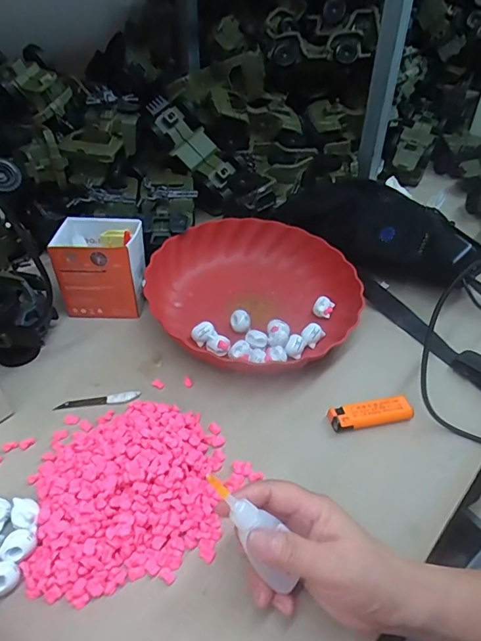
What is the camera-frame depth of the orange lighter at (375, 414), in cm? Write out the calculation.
Edges: (328, 421), (411, 406)
Real span across the line of sight ≈ 8.1 cm
Apparent span = √((411 − 328)² + (421 − 406)²) = 84 px
Focal length ≈ 450 px
Distance = focal length × real span / apparent span = 450 × 8.1 / 84 = 43.4 cm
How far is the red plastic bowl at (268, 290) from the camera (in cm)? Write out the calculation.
Edges: (143, 293), (363, 293)
Real span across the line of sight ≈ 26.4 cm
Apparent span = 363 − 143 = 220 px
Distance = focal length × real span / apparent span = 450 × 26.4 / 220 = 54.0 cm
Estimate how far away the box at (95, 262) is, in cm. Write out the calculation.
Edges: (96, 217), (96, 318)
Real span across the line of sight ≈ 11.9 cm
Apparent span = 318 − 217 = 101 px
Distance = focal length × real span / apparent span = 450 × 11.9 / 101 = 53.0 cm
